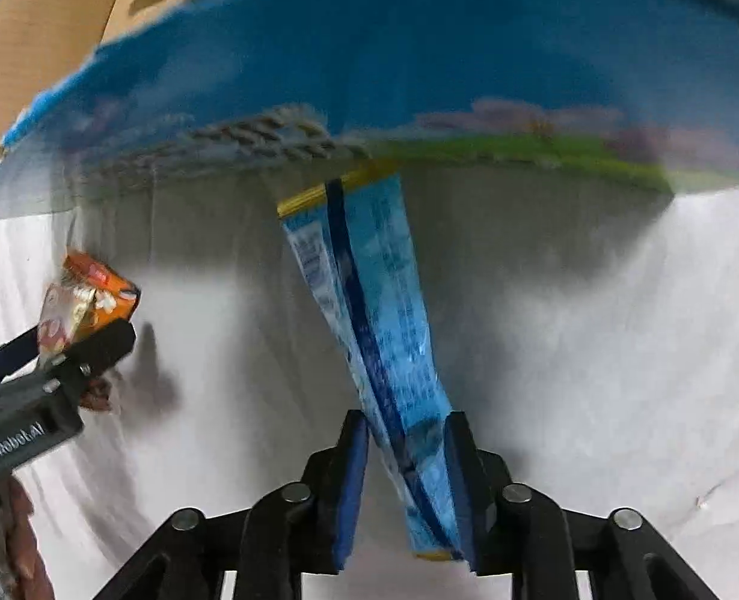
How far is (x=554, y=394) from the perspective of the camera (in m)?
0.112

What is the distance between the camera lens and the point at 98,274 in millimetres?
167

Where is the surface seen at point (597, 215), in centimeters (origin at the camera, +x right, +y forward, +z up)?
(7.2, 10.1, 2.9)

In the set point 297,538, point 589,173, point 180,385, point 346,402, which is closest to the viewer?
point 297,538

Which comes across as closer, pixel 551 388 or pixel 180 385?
pixel 551 388

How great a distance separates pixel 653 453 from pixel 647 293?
0.065 meters

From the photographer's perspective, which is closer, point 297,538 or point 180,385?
point 297,538

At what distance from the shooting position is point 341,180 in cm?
11.1

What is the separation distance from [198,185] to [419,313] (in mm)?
107

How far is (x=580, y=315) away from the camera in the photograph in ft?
0.349

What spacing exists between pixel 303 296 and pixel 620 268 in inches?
4.37

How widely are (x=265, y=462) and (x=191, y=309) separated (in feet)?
0.247

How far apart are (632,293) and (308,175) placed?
12.0cm

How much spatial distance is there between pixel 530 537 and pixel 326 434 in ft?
0.325

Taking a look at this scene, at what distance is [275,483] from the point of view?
0.497 ft

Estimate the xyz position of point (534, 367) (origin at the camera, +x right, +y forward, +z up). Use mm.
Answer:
(55, 113, -22)

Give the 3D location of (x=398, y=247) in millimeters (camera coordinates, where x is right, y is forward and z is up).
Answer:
(8, 110, 16)

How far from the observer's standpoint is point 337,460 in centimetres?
8.7

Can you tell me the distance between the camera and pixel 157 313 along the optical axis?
6.20 inches

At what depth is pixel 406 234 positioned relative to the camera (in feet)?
0.360

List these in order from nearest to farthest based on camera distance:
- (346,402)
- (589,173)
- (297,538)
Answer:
(297,538), (589,173), (346,402)

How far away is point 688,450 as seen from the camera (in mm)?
97

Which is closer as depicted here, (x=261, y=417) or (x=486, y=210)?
(x=486, y=210)
